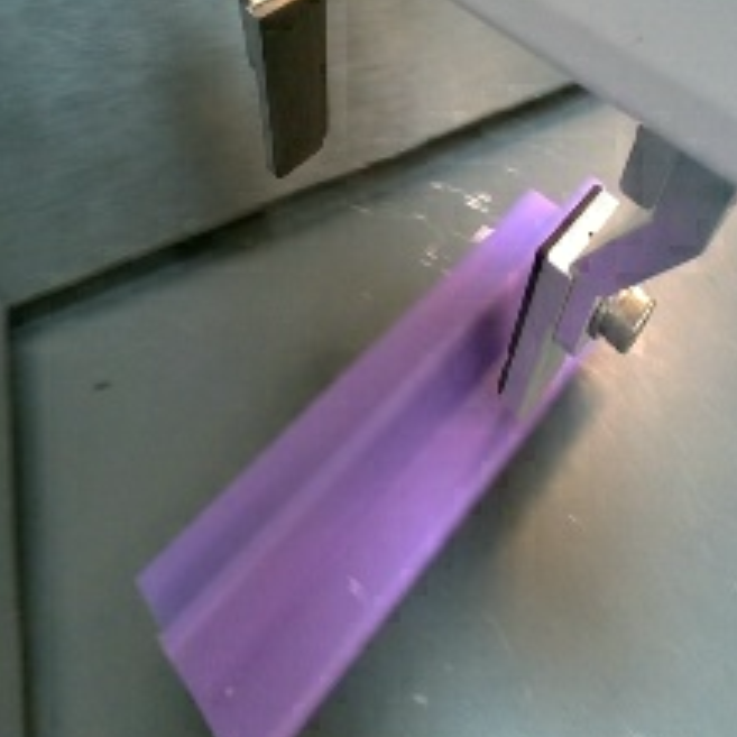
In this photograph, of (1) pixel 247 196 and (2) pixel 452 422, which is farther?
(1) pixel 247 196

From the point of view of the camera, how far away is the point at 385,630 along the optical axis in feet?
0.451

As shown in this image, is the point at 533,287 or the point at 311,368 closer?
the point at 533,287

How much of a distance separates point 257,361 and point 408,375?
69 millimetres

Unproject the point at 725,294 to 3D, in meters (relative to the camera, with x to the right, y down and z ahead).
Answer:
(0.132, -0.021, 0.194)

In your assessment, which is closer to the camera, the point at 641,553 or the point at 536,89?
the point at 641,553

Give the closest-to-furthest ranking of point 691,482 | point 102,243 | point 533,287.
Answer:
point 533,287
point 691,482
point 102,243

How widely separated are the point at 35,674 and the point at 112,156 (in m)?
0.129

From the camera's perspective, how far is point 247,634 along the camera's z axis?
0.346 feet

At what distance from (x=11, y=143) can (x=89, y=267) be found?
4.0cm

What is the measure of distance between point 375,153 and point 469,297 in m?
0.090

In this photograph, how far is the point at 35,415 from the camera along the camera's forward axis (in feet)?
0.555

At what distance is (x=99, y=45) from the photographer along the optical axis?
18.5 cm

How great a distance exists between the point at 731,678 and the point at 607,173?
0.515 feet

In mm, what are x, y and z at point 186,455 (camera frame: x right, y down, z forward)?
(-56, 20, 162)

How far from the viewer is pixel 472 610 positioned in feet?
0.460

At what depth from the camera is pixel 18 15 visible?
17.6cm

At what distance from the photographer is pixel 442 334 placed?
142 mm

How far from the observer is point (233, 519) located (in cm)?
12.1

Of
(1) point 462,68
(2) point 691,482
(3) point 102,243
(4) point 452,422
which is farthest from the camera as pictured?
(1) point 462,68

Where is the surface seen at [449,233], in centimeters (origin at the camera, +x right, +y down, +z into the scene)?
(3.2, -4.1, 21.1)

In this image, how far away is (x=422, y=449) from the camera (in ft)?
0.431

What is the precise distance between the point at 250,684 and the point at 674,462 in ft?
0.434
